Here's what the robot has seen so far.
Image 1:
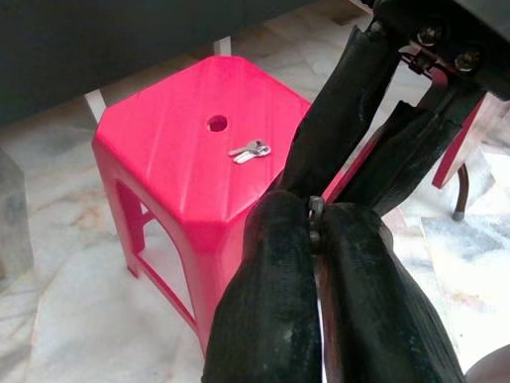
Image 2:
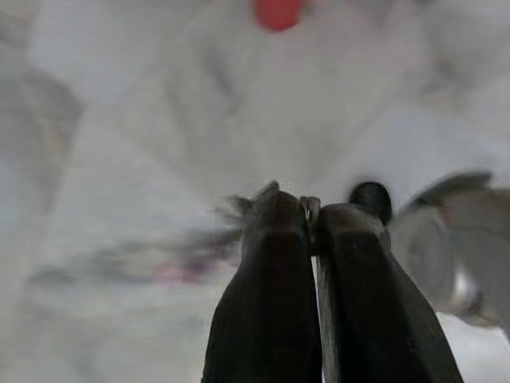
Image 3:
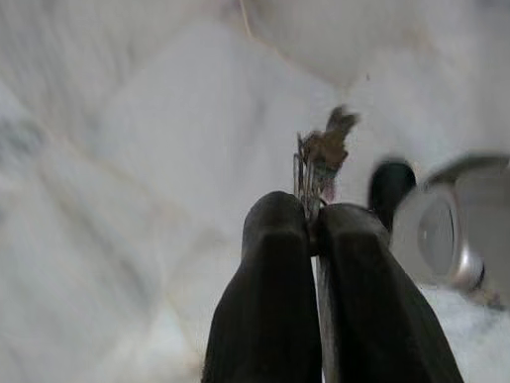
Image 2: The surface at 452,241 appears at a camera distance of 25 centimetres.
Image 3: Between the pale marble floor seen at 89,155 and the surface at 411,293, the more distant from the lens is the pale marble floor seen at 89,155.
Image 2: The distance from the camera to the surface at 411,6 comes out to 56 centimetres.
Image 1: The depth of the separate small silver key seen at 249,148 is 51 centimetres.
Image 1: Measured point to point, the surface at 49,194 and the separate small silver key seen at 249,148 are 71 centimetres apart.
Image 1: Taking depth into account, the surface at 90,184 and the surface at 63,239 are 16 centimetres apart.
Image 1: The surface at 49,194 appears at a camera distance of 101 centimetres.
